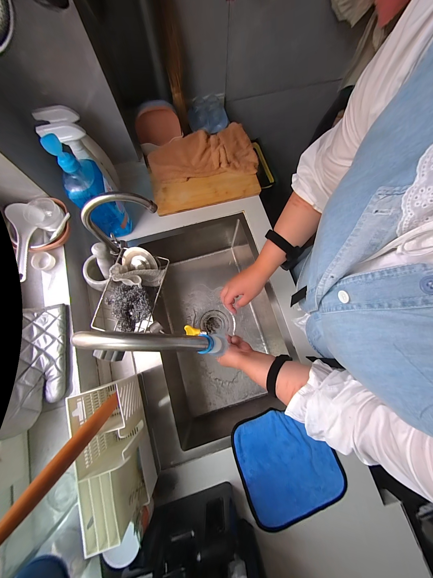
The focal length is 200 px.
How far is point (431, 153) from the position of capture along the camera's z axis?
6.14 inches

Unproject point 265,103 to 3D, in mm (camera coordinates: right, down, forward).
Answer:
(217, -826, 905)

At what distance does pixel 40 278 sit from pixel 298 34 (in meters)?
1.16

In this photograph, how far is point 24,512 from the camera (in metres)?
0.26

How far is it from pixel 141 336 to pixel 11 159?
518 millimetres

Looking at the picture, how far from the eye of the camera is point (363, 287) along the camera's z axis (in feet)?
0.68

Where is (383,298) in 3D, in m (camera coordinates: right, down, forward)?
(0.158, 0.009, 0.192)

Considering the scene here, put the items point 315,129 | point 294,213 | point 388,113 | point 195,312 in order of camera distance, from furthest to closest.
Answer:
point 315,129 > point 195,312 > point 294,213 > point 388,113

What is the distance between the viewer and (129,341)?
23.7 centimetres

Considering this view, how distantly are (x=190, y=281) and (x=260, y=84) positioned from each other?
862mm

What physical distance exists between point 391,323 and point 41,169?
0.73 metres

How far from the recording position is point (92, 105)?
1.799ft

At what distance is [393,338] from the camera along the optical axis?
188 mm

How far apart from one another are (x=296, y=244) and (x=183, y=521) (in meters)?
0.64

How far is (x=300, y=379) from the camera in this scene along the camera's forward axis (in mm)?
380

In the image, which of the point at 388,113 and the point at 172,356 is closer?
the point at 388,113

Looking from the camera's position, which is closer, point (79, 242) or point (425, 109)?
point (425, 109)

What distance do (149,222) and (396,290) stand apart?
67.1 cm

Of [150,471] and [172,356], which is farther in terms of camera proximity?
[172,356]

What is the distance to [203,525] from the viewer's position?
41.9cm

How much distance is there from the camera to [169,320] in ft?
2.64

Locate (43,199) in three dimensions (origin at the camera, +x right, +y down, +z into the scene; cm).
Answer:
(-43.0, -22.3, 50.3)

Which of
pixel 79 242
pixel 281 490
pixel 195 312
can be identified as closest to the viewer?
pixel 281 490
